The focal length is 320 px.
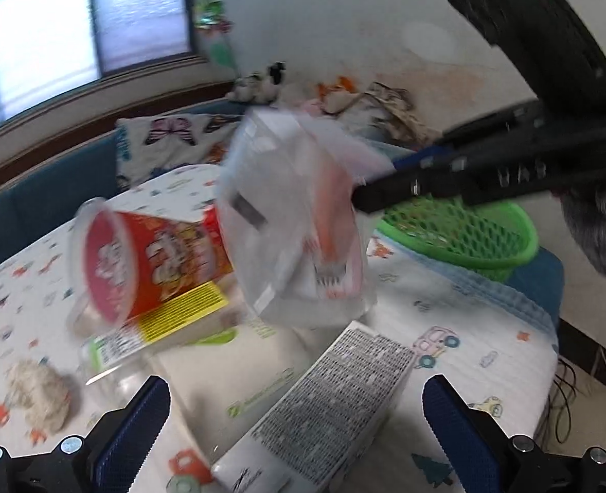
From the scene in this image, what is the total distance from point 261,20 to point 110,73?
3.274 ft

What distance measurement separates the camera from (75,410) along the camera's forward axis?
6.96 inches

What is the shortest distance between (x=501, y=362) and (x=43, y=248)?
2.108 ft

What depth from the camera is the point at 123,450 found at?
64mm

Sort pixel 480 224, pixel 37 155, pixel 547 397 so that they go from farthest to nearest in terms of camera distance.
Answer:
1. pixel 37 155
2. pixel 480 224
3. pixel 547 397

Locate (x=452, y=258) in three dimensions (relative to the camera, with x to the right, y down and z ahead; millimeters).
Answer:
(158, 9, 310)

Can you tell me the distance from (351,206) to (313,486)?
126mm

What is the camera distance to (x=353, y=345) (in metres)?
0.150

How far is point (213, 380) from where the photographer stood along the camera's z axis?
0.141 metres

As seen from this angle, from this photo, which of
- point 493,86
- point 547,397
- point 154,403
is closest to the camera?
point 154,403

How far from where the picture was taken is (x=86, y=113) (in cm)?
143.8

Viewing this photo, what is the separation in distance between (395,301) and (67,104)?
79.06 inches

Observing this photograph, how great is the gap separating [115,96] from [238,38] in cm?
80.2

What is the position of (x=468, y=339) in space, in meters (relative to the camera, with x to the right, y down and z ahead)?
(0.135, 0.071, 0.224)

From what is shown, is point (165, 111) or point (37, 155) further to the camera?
point (165, 111)

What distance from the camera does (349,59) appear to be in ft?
3.726

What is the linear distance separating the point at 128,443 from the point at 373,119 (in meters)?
1.163

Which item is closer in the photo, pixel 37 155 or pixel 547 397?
pixel 547 397

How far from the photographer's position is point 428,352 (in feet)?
0.712

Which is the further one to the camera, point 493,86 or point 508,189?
point 493,86

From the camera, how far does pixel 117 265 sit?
0.207 m

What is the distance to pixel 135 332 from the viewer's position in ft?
0.583

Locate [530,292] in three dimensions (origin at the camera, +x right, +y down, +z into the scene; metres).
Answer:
(0.605, 0.100, 0.680)
